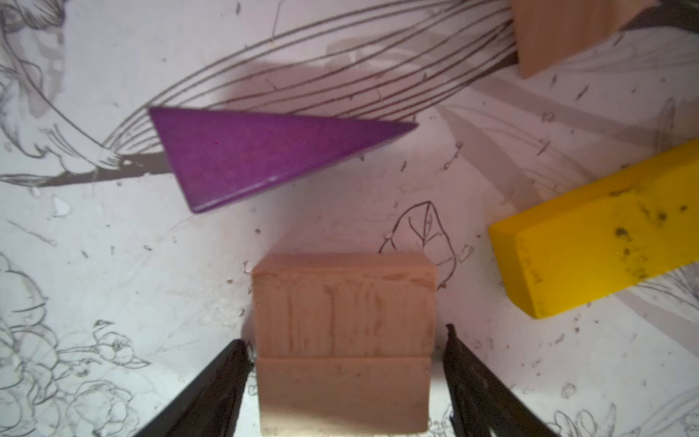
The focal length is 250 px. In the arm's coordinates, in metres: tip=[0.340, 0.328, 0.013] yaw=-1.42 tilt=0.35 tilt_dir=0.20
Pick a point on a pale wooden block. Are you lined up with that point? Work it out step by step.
Pale wooden block: pixel (321, 396)
Where the gripper would land: (345, 354)
Offset right in the picture ≈ -0.008 m
Offset up in the picture ≈ -0.007 m
Picture right, in the arm's axes = (cos(yaw), sin(yaw)) = (cos(-1.42), sin(-1.42)) = (0.150, -0.989)
Picture up, in the arm's axes = (-sin(yaw), cos(yaw)) = (0.989, 0.150)
Move = offset right × picture right + offset up × picture up = -0.008 × (0.150, -0.989) + (-0.007) × (0.989, 0.150) = (-0.008, 0.007) m
Target = tip + move = (0.340, 0.328) + (-0.008, 0.007) = (0.332, 0.335) m
Distance to move = √((-0.008)² + 0.007²) = 0.011 m
Lined up (within 0.02 m)? 0.011 < 0.02, so yes
